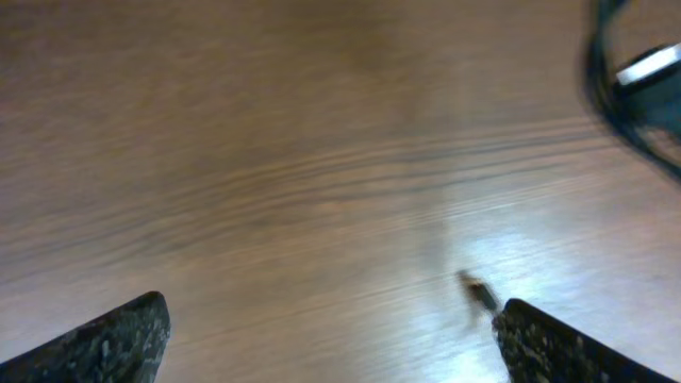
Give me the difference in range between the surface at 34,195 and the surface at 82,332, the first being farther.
12.2 cm.
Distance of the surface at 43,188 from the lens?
19.1 cm.
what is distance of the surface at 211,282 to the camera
21.9 cm.
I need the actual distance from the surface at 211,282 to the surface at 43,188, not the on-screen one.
10.6 cm.
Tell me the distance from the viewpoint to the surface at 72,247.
19.8 cm.
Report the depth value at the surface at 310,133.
22.2 cm.
